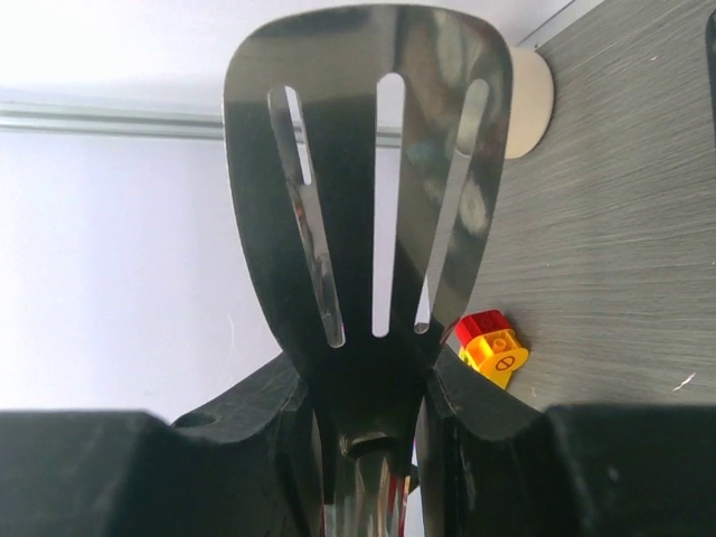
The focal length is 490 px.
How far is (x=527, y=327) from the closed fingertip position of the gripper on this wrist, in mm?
433

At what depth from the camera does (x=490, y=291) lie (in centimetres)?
60.0

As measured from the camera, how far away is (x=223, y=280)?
29.38 inches

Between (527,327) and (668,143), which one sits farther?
(527,327)

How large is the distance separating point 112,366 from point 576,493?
761 millimetres

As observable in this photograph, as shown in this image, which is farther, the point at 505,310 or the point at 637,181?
the point at 505,310

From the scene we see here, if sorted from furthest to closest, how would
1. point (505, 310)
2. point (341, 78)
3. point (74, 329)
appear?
1. point (74, 329)
2. point (505, 310)
3. point (341, 78)

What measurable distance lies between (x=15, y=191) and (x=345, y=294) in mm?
747

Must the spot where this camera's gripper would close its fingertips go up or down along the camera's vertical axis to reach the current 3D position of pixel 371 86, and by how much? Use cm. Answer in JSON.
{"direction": "up", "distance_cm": 4.7}

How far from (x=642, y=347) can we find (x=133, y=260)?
2.128ft

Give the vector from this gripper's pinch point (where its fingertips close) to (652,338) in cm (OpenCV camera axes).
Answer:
(23.8, 3.8, 23.4)

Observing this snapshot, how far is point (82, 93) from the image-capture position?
25.29 inches

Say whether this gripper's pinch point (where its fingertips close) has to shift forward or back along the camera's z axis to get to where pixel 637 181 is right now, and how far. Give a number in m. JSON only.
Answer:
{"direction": "forward", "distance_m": 0.244}

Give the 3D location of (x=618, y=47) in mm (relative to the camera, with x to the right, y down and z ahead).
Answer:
(224, -190, 403)

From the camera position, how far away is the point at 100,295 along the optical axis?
693 mm

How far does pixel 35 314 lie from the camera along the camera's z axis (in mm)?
667

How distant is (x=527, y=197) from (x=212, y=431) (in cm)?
51.5

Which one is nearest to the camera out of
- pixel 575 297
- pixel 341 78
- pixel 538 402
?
pixel 341 78

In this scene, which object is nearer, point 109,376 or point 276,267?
point 276,267

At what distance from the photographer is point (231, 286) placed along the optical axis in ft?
2.460

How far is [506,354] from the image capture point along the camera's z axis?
524mm

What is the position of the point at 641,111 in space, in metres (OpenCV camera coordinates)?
(0.233, -0.129, 0.385)

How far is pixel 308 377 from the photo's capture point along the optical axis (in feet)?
0.320

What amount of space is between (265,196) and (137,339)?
705 millimetres

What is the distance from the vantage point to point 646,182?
0.384m

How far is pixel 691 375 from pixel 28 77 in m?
0.760

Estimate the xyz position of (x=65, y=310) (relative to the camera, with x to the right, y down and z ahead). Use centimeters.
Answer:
(-40.0, 5.8, 67.8)
